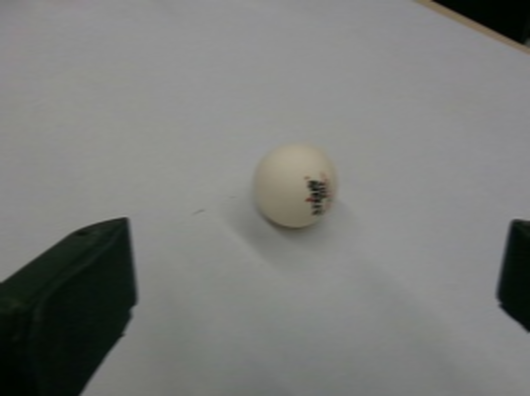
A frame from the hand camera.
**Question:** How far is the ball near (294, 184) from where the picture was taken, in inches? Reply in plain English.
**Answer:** The ball near (294, 184) lies at roughly 6.4in from the camera.

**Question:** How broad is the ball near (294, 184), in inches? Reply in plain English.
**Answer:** In reality, the ball near (294, 184) is 1.5in wide.

